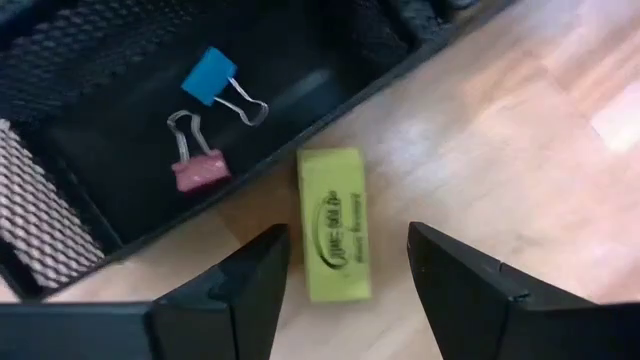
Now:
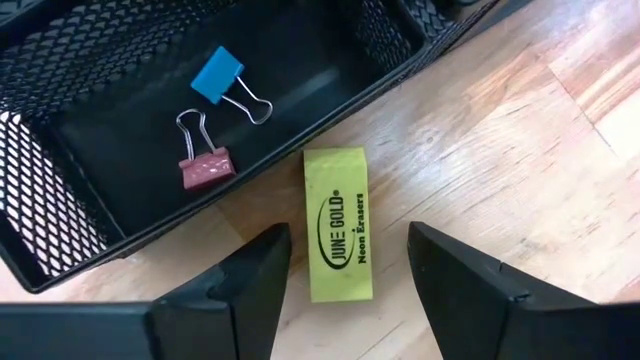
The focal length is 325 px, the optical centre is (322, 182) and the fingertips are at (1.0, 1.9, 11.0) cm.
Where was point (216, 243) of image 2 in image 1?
[210, 245]
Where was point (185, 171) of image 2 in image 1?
[179, 174]
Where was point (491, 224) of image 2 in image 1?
[487, 220]
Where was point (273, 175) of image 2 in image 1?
[269, 177]
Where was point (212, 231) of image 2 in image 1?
[210, 233]
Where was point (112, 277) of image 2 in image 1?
[110, 282]
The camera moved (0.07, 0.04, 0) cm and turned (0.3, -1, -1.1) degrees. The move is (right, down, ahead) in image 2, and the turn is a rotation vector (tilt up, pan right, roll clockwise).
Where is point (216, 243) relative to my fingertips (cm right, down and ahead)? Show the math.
Match in image 1: (210, 245)
Lens distortion: small
With the camera's turn undone = (210, 245) rotated by (-0.3, 1, 1.1) degrees = (215, 244)
Parallax in x = 215 − 216 = -1 px, too small to triangulate
Depth ≈ 9.7 cm
Right of the camera = (x − centre x) × depth ÷ focal length = (216 − 322) × 9.7 ÷ 325 = -3.2 cm
Down from the camera = (y − centre y) × depth ÷ focal length = (243 − 182) × 9.7 ÷ 325 = 1.8 cm
From the fingertips = (right, down, depth) − fingertips = (-3.2, 1.8, 9.7) − (1.0, 1.9, 11.0) = (-4.2, -0.1, -1.3) cm
Would closing now pinch that exact spot? maybe
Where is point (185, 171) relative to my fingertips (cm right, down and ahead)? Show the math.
Match in image 1: (179, 174)
Lens distortion: small
With the camera's turn undone = (179, 174) rotated by (-0.3, 1, 1.1) degrees = (186, 173)
Parallax in y = 173 − 171 = 2 px, too small to triangulate
Depth ≈ 9.1 cm
Right of the camera = (x − centre x) × depth ÷ focal length = (185 − 322) × 9.1 ÷ 325 = -3.8 cm
Down from the camera = (y − centre y) × depth ÷ focal length = (171 − 182) × 9.1 ÷ 325 = -0.3 cm
From the fingertips = (right, down, depth) − fingertips = (-3.8, -0.3, 9.1) − (1.0, 1.9, 11.0) = (-4.8, -2.2, -1.9) cm
Would closing now pinch that exact spot? no
